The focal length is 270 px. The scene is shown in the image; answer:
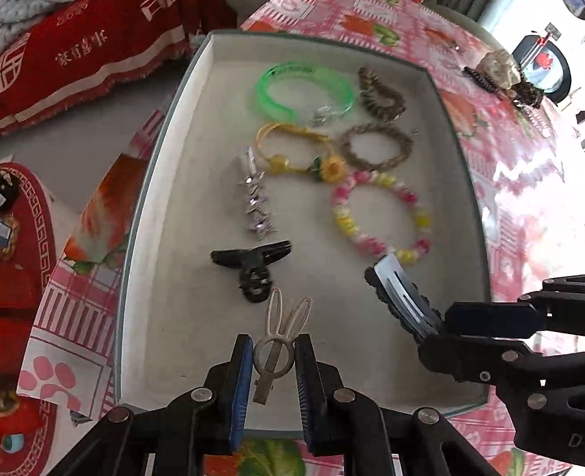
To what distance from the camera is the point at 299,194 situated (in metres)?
0.174

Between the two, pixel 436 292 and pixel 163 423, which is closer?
pixel 163 423

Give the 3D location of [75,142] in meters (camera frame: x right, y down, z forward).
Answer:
(-0.818, -0.405, 0.769)

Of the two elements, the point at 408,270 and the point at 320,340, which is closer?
the point at 320,340

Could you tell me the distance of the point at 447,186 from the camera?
19.2 centimetres

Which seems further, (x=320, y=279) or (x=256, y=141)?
(x=256, y=141)

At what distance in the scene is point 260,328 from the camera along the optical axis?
144mm

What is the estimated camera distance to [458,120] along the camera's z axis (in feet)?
0.803

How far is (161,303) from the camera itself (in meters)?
0.142

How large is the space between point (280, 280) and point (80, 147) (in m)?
1.065

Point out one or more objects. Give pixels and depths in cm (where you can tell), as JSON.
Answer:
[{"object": "silver barrette", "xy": [254, 199], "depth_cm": 16.1}, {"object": "pale rabbit-eared clip", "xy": [278, 337], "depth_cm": 12.7}, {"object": "green bangle", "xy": [303, 90]}, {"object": "pink-and-yellow bead bracelet", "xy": [380, 211]}]

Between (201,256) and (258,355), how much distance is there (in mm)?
67

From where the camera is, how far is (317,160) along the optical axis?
0.578 feet

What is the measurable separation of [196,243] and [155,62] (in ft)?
3.123

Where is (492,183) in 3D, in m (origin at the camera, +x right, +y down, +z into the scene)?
(0.203, -0.062, 0.221)

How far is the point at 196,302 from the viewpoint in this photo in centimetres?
14.5

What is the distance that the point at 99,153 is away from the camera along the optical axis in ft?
2.520

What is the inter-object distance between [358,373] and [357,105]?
0.205 meters
